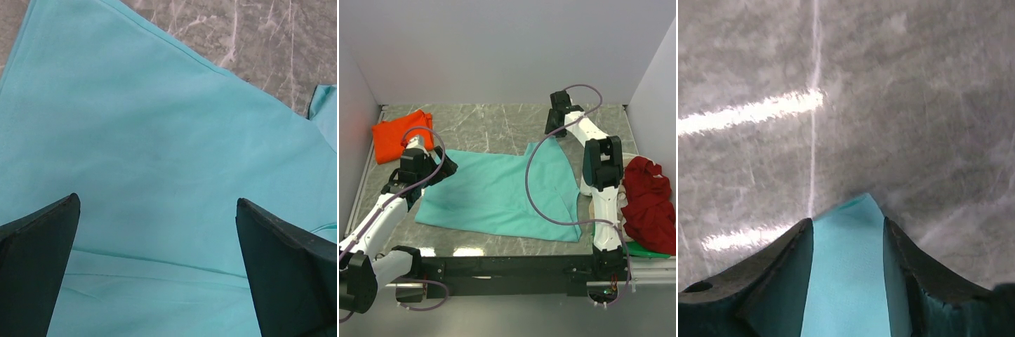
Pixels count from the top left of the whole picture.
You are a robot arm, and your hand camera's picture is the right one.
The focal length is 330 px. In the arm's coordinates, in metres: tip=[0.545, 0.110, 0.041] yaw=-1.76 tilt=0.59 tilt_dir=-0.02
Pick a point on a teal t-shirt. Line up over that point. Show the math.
Teal t-shirt: at (848, 323)
Where the gripper would land: (853, 208)
Gap right in the image ≈ -0.003 m
Gap up in the image ≈ -0.073 m
Image right, in the arm's axes = (cos(yaw), sin(yaw)) = (cos(-1.76), sin(-1.76)) = (-0.188, -0.982)
Image up, in the arm's axes = (-sin(yaw), cos(yaw)) = (0.982, -0.188)
Move = gap right × image right + gap up × image up = -0.003 × (-0.188, -0.982) + (-0.073) × (0.982, -0.188) = (-0.071, 0.017) m
Target = tip + move = (0.545, 0.110) + (-0.071, 0.017) = (0.474, 0.127) m
Distance to move = √((-0.071)² + 0.017²) = 0.073 m
Lined up already (within 0.02 m)? 0.073 ≥ 0.02, so no
